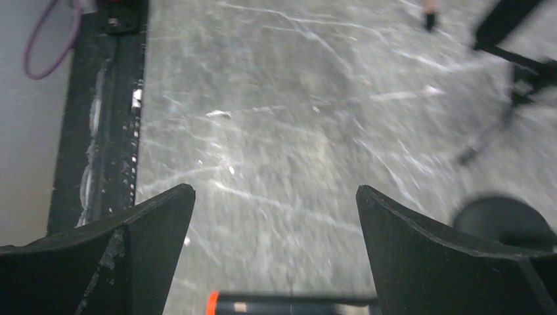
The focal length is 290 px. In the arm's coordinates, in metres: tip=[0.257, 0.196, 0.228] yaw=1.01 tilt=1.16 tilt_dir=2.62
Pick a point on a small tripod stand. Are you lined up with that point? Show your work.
Small tripod stand: pixel (534, 73)
Going straight down, the gripper lands at: (294, 221)
Error right in the picture: about 0.268 m
Error up in the picture: about 0.149 m
Picture right, in the arm's axes = (cos(yaw), sin(yaw)) = (cos(1.01), sin(1.01)) = (0.532, 0.847)
Picture up, in the arm's axes = (-sin(yaw), cos(yaw)) = (-0.847, 0.532)
Move = error right * picture right + error up * picture up = 0.268 * (0.532, 0.847) + 0.149 * (-0.847, 0.532) = (0.016, 0.306) m
Target = tip + move = (0.257, 0.196) + (0.016, 0.306) = (0.273, 0.502) m
Length of the move = sqrt(0.016^2 + 0.306^2) = 0.306 m
Lined up (within 0.02 m)? 0.306 >= 0.02, so no
